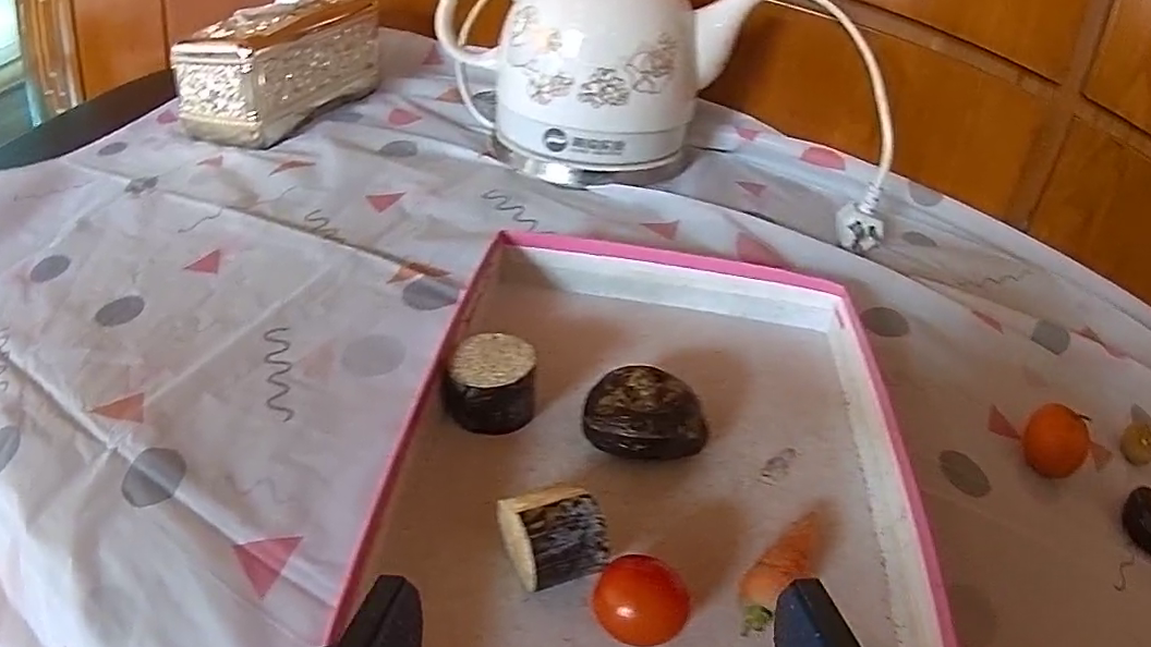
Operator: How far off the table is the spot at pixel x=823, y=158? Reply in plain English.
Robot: Measured up from the table, the spot at pixel x=823, y=158 is at 26 millimeters.
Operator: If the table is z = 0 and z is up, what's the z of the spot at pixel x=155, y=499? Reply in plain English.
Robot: The spot at pixel x=155, y=499 is 0 millimeters above the table.
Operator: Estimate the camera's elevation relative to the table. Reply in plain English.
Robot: The camera is 201 millimeters above the table.
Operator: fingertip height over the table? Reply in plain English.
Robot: The tool tip's height over the table is 86 millimeters.
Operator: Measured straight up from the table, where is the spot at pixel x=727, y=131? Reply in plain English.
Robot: The spot at pixel x=727, y=131 is 22 millimeters above the table.
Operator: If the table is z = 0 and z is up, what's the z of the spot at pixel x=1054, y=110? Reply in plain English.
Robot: Measured up from the table, the spot at pixel x=1054, y=110 is at 135 millimeters.
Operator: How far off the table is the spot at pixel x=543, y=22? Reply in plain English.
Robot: Relative to the table, the height of the spot at pixel x=543, y=22 is 110 millimeters.
